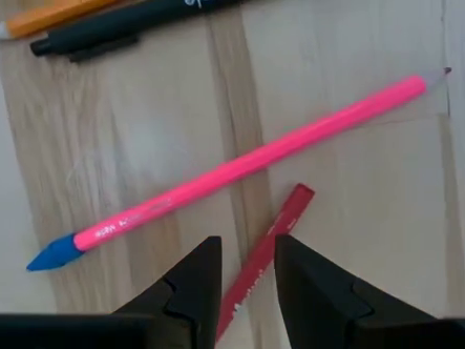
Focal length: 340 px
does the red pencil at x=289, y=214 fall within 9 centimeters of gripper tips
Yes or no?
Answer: Yes
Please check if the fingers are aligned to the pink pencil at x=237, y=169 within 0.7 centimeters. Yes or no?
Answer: No
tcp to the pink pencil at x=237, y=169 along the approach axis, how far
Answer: 35 millimeters.
